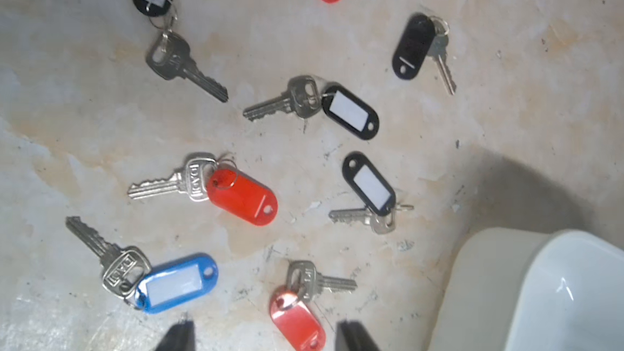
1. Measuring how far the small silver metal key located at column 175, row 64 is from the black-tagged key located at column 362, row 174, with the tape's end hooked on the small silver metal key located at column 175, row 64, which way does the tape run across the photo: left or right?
Right.
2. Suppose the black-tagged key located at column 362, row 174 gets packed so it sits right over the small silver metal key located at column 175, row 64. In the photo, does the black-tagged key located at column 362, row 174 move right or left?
Left.
